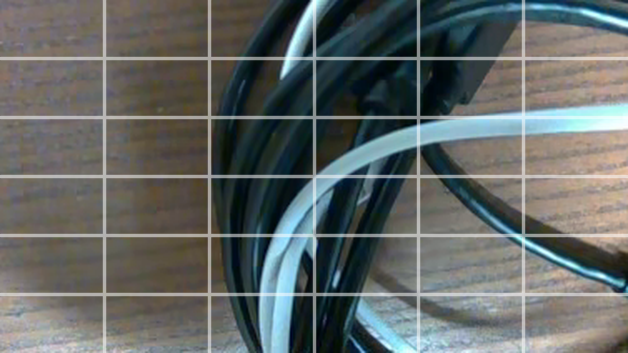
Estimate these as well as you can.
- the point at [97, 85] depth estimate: 4.7 inches
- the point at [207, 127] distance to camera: 4.7 inches
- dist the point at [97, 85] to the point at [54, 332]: 2.2 inches
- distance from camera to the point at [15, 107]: 4.6 inches
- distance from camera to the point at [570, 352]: 5.1 inches
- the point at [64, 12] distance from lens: 4.6 inches
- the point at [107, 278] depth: 4.7 inches
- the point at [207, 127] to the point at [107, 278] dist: 1.6 inches
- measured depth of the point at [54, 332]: 4.7 inches
